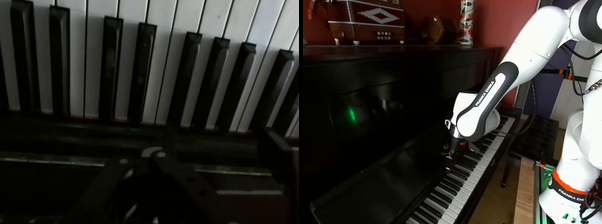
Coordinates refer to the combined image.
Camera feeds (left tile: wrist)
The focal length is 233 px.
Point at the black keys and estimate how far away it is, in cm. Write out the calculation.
Position in the image: (112, 64)
Endpoints: (105, 120), (113, 17)
Apparent size = sqrt((113 - 105)^2 + (120 - 17)^2) = 103 px
Actual size: about 9.4 cm
Depth = focal length * actual size / apparent size = 233 * 9.4 / 103 = 21.3 cm
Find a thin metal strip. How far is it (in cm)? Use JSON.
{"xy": [39, 161], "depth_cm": 19.1}
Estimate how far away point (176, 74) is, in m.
0.219
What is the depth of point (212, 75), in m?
0.215
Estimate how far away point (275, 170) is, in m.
0.138
